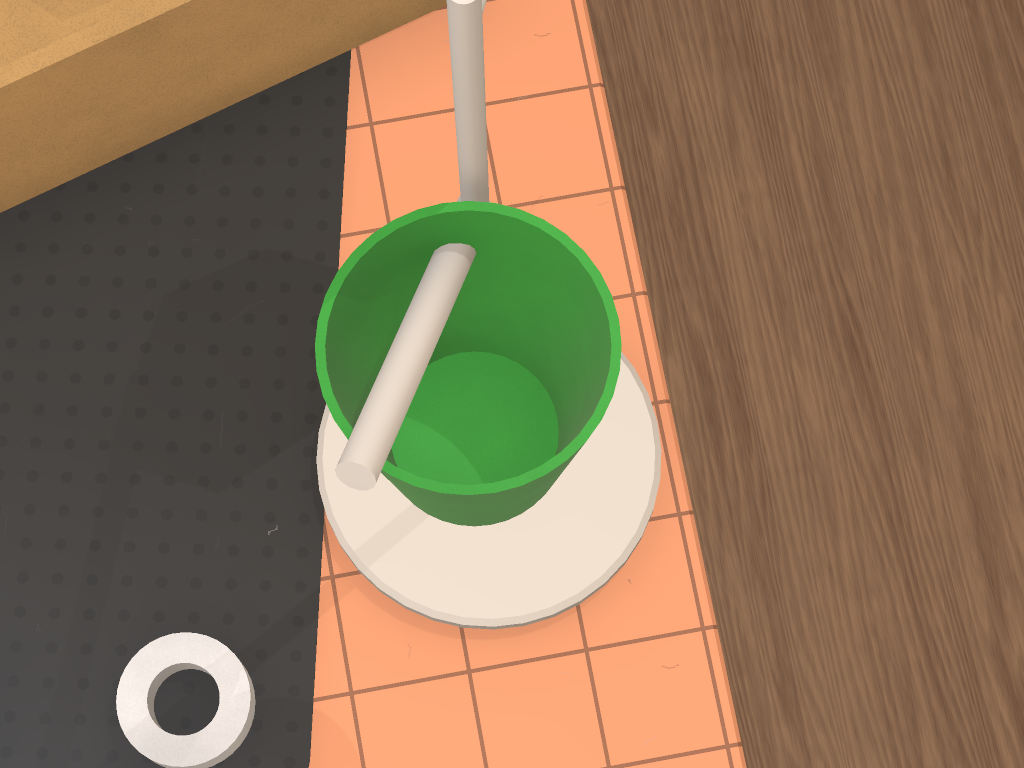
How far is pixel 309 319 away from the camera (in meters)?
1.053

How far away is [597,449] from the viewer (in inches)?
40.23

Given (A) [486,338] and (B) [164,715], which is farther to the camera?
(B) [164,715]

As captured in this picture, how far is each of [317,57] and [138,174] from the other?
102 millimetres

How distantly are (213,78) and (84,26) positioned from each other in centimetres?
8.7

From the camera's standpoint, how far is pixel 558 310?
2.303 ft

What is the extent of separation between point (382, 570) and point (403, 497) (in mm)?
35

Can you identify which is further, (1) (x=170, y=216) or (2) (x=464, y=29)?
(1) (x=170, y=216)

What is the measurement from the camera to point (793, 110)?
2058 millimetres

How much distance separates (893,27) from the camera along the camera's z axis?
6.824ft

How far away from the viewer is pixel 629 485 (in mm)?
1017

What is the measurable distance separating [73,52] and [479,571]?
28.8cm

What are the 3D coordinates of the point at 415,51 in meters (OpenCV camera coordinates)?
(-0.047, -0.162, 1.092)

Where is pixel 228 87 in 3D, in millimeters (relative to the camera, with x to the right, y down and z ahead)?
(-134, -140, 1063)

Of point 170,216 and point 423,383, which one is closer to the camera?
point 423,383

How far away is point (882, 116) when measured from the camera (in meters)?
2.057

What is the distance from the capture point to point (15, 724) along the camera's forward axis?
1004 millimetres

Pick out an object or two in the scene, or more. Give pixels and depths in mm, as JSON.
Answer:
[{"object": "cup", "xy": [487, 360], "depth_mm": 761}]
